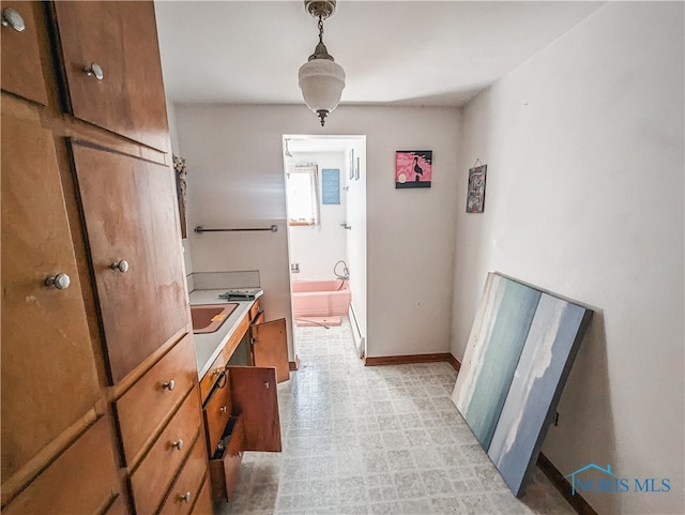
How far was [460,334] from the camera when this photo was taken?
2.42m

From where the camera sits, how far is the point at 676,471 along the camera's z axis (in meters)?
0.96

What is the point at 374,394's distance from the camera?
86.3 inches

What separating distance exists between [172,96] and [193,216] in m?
0.85

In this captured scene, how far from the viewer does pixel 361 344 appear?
8.93ft

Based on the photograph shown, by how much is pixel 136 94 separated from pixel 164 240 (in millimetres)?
401

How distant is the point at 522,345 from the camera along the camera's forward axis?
1.53 metres

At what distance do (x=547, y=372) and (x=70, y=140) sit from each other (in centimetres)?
188

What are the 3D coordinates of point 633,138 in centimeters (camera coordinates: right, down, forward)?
(108, -44, 104)

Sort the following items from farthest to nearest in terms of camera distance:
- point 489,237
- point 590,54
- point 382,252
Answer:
1. point 382,252
2. point 489,237
3. point 590,54

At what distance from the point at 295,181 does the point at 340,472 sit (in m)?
3.52

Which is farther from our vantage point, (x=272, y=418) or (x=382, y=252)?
(x=382, y=252)

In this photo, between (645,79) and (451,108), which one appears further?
(451,108)

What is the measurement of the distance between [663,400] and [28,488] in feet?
5.67

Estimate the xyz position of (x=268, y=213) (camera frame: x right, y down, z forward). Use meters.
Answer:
(-0.61, -0.36, 2.28)

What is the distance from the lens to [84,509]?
1.82ft

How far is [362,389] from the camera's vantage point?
226cm

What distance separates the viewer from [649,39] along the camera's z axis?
3.22 feet

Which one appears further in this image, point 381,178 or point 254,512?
point 381,178

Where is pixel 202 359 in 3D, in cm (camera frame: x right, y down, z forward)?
(-61, 45, 123)

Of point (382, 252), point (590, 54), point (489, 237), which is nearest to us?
point (590, 54)

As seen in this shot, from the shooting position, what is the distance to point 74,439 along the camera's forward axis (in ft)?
1.76

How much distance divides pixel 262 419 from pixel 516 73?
244 centimetres
